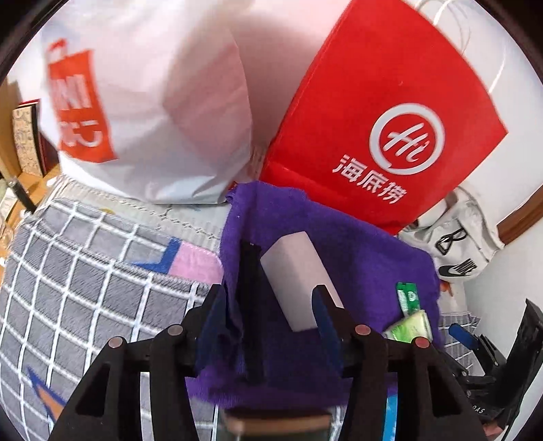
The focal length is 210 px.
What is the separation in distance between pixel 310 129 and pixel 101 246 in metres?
0.231

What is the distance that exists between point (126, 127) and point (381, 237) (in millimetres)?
300

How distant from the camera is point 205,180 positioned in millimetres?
188

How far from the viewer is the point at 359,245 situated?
0.867ft

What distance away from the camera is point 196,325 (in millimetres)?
77

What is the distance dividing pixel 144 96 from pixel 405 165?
0.234m

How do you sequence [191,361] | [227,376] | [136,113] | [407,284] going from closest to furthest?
1. [191,361]
2. [136,113]
3. [227,376]
4. [407,284]

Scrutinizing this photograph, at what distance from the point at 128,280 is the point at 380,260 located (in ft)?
1.033

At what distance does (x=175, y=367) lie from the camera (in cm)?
5.3

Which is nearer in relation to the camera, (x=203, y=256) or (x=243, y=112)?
(x=243, y=112)

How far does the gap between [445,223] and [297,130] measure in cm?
28.6

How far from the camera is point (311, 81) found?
147 millimetres

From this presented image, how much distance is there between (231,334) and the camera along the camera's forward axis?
14.3 cm

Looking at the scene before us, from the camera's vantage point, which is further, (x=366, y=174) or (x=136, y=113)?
(x=366, y=174)

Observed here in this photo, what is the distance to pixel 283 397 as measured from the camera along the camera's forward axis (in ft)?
0.416

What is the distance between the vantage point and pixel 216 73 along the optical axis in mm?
107

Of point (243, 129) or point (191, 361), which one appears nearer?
point (191, 361)

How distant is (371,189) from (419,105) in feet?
0.378

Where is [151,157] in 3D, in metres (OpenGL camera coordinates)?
(-0.086, 0.047, -0.130)

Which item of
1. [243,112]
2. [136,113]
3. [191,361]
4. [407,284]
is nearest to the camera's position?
[191,361]

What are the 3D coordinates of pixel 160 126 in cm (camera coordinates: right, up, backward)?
(-6.5, 5.7, -10.3)

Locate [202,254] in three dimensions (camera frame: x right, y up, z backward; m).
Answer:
(-0.067, -0.032, -0.195)

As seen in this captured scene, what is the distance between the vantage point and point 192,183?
0.182 m
